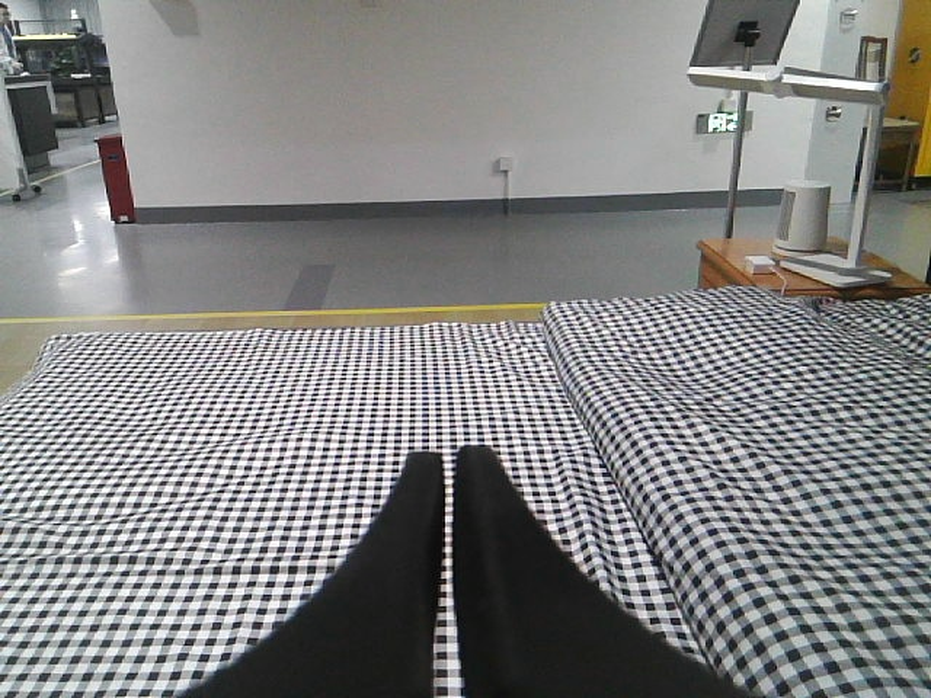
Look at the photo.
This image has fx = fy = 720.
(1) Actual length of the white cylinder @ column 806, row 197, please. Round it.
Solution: 0.2m.
